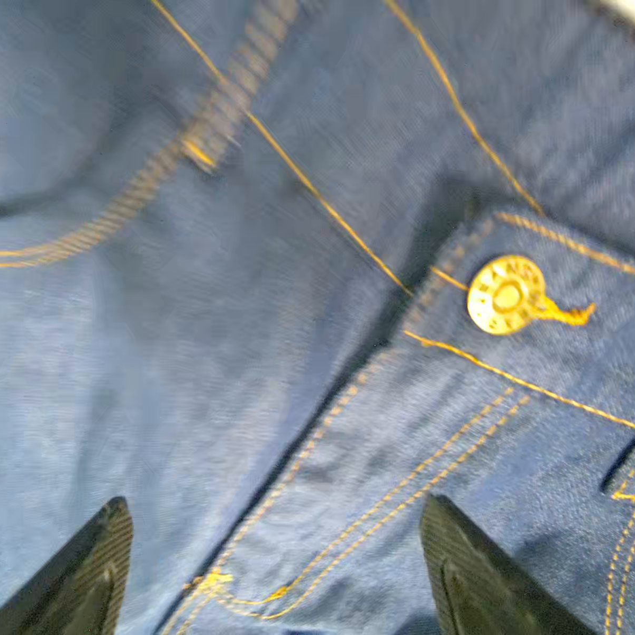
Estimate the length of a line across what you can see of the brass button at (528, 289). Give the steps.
Physical span ≈ 1.8 cm
Edge pixels: (524, 257), (532, 321)
Span in pixels = √((532 − 524)² + (321 − 257)²) = 64 px
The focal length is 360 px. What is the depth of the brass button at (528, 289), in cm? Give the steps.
Distance from the camera = focal length × physical span ÷ span in pixels = 360 × 1.8 ÷ 64 = 10.1 cm
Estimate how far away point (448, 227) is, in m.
0.106
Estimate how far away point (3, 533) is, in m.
0.202
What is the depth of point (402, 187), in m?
0.103
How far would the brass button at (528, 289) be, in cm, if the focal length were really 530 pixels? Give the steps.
Distance from the camera = focal length × physical span ÷ span in pixels = 530 × 1.8 ÷ 64 = 14.9 cm
